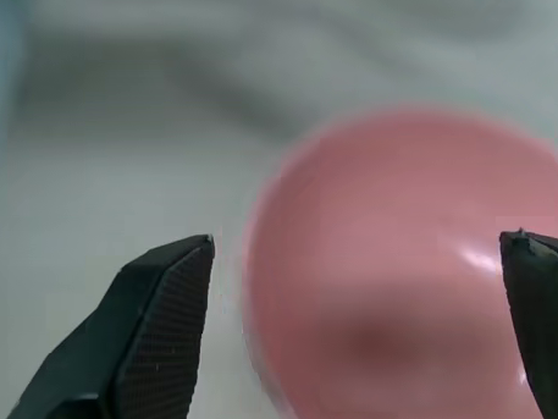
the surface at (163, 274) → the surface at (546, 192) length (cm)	18
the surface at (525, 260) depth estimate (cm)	9
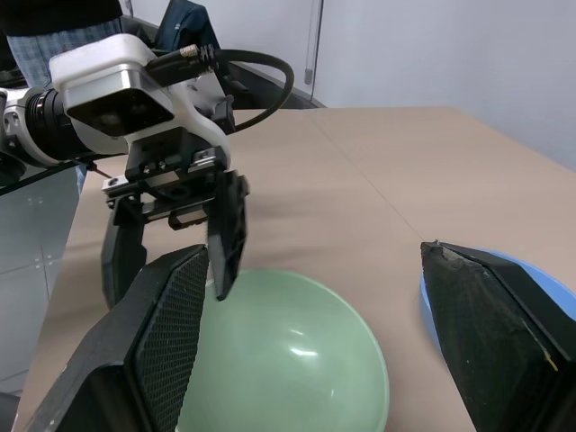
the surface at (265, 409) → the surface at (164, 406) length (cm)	21
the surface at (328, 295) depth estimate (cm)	28
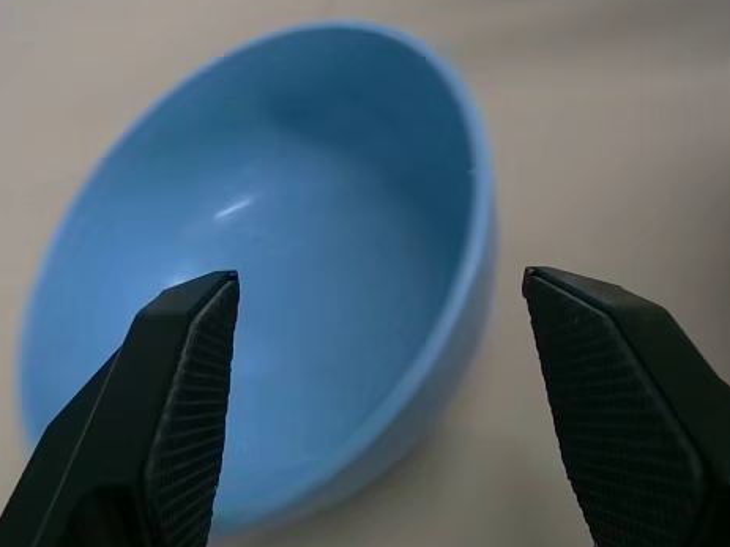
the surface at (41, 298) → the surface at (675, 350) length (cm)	18
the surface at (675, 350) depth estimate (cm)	7
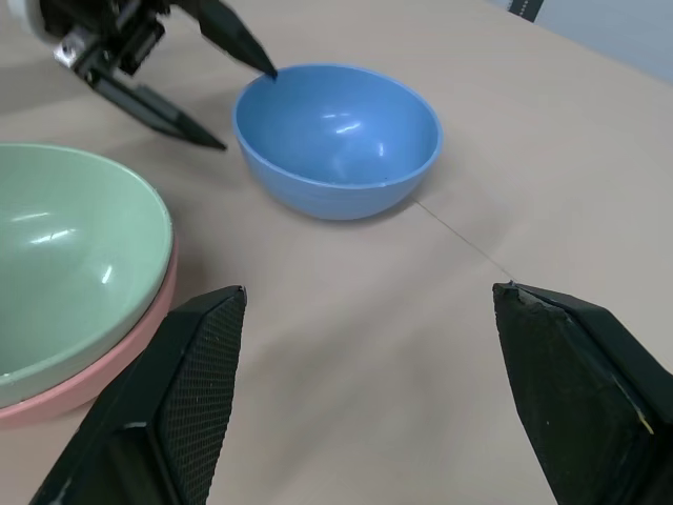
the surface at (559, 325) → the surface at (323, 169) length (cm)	26
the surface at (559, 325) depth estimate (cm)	7
